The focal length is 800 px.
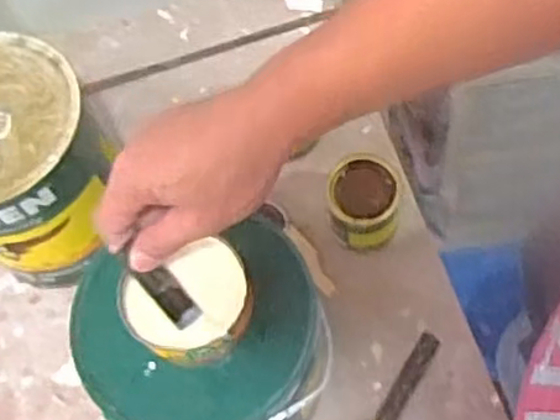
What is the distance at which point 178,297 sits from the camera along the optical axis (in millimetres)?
537

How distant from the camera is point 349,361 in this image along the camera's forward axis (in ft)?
2.44

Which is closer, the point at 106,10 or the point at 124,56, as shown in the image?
the point at 124,56

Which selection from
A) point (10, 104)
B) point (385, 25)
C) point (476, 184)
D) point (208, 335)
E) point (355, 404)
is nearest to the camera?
point (385, 25)

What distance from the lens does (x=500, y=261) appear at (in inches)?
53.31

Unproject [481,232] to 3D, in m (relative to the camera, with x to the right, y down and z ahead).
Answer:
(0.348, 0.040, 1.354)

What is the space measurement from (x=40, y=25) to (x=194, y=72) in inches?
24.73

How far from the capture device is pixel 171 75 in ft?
2.93

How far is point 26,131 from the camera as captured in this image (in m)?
0.65

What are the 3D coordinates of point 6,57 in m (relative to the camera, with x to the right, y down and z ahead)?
(-0.228, -0.128, 0.678)

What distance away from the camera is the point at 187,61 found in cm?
89.7

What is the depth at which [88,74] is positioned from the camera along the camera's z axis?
89.0 centimetres

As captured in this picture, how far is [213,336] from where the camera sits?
0.54 meters

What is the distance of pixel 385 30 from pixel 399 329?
0.41m

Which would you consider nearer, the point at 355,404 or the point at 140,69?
the point at 355,404

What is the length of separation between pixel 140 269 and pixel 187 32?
1.513 feet

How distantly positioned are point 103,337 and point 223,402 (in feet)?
0.33

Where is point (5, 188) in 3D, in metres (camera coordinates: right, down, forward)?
(-0.210, -0.017, 0.625)

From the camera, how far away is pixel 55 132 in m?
0.65

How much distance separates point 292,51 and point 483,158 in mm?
732

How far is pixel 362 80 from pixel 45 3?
111.8 cm

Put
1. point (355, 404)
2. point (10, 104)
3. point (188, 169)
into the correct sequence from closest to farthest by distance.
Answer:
point (188, 169)
point (10, 104)
point (355, 404)

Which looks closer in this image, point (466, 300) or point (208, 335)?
point (208, 335)
